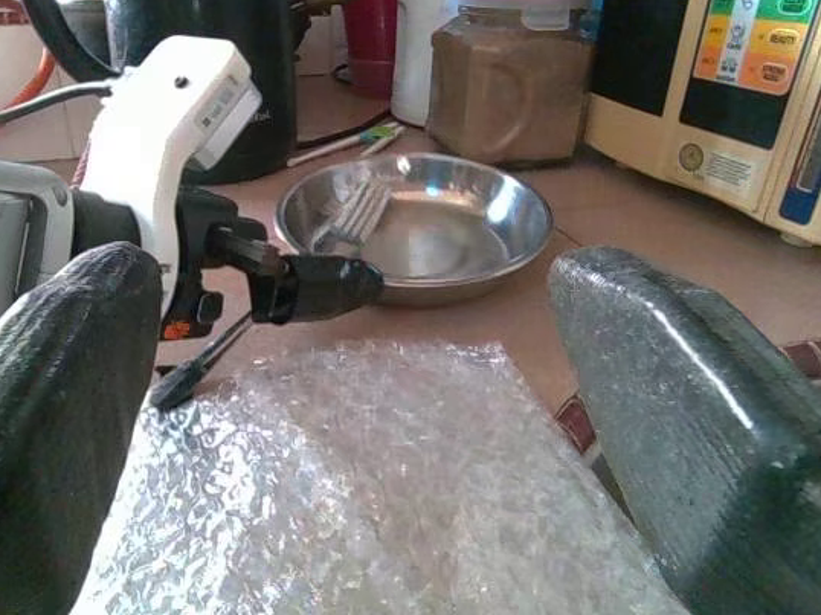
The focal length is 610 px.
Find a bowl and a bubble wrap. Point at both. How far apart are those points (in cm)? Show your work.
Bowl: pixel (460, 225), depth ≈ 39.9 cm
Bubble wrap: pixel (357, 478), depth ≈ 19.5 cm
Offset in the image plane ≈ 11.3 cm
Depth offset = 39.9 - 19.5 = 20.4 cm
Straight-line distance = √(offset in the image plane² + depth offset²) = √(11.3² + 20.4²) = 23.3 cm
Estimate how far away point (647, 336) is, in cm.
7.1
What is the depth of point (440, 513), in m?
0.182
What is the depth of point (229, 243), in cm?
24.5
